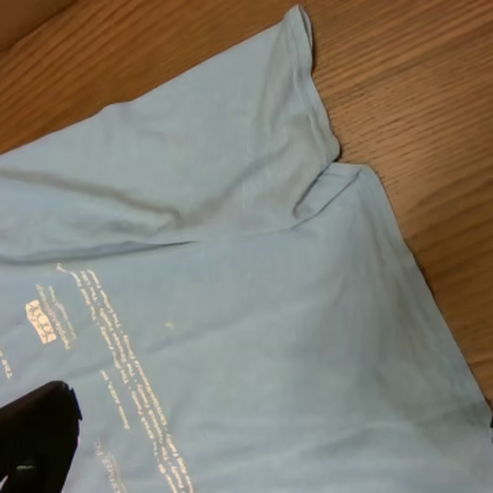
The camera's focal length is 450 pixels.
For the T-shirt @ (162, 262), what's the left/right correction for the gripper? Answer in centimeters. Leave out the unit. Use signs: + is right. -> -10.2
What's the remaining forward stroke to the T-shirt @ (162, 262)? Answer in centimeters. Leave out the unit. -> 25.2
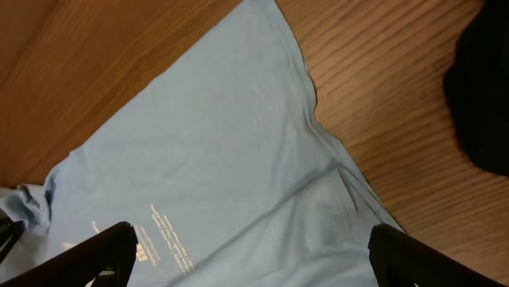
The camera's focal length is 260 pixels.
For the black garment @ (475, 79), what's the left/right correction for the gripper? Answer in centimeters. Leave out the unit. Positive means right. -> 16.6
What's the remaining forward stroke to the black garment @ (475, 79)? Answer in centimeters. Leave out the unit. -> 12.2
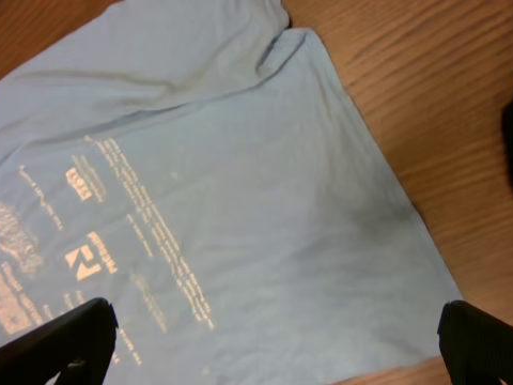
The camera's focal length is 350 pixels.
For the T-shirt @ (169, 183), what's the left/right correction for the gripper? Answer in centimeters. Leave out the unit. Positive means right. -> -12.0
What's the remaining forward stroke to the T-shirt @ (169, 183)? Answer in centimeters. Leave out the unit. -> 27.8
